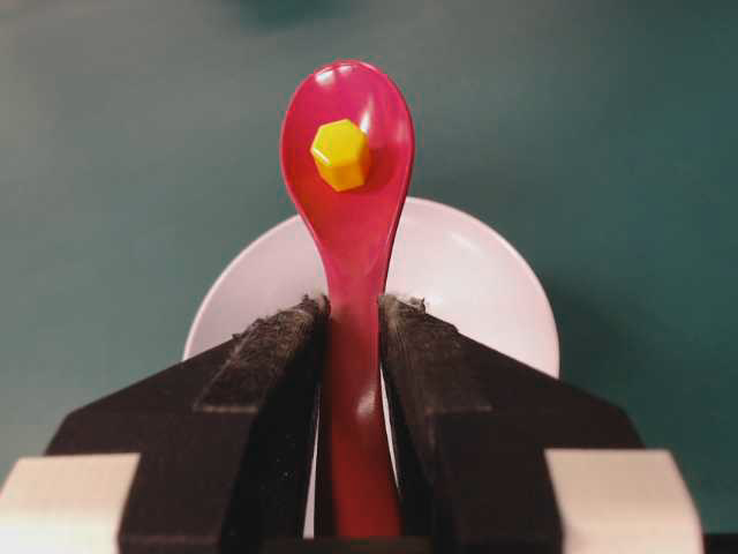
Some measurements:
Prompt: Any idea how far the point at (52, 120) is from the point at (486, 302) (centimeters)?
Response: 34

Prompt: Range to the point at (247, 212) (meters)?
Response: 0.43

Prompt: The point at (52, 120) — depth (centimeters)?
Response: 51

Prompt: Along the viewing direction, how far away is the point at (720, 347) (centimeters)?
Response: 34

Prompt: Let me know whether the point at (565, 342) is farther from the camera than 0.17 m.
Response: yes

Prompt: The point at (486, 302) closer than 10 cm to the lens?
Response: no

